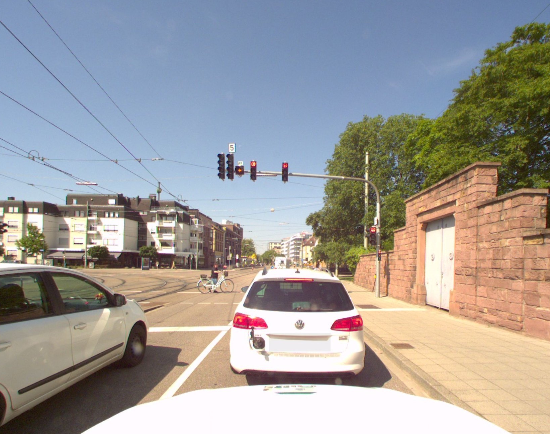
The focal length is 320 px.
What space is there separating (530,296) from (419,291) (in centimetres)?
519

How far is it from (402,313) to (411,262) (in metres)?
3.32

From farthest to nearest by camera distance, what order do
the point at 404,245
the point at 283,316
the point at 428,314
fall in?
the point at 404,245, the point at 428,314, the point at 283,316

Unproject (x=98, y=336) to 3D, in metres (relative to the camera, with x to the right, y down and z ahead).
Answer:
(-2.08, 1.40, 3.75)

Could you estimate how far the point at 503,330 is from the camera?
20.7 ft

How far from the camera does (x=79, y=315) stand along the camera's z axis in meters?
3.53

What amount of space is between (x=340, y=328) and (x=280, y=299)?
2.73 ft

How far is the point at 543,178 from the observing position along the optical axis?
12.0 m

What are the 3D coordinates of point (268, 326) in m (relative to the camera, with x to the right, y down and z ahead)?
(-0.07, 1.24, 3.58)

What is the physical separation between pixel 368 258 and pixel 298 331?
52.7 feet

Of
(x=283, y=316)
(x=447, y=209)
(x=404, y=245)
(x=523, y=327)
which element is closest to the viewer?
(x=283, y=316)

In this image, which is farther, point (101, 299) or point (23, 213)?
point (23, 213)

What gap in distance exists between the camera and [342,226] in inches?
1162

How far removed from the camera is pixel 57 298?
3382mm

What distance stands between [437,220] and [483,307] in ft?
12.6

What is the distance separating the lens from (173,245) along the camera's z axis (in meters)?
69.8

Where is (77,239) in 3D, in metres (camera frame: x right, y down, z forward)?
(-39.20, 4.80, 66.09)

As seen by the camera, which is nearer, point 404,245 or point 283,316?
point 283,316

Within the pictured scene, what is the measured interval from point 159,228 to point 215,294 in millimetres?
60589

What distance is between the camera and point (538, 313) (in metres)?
5.63

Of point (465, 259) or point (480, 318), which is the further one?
point (465, 259)

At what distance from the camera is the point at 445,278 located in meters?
9.69

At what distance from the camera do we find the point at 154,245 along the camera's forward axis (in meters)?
75.3
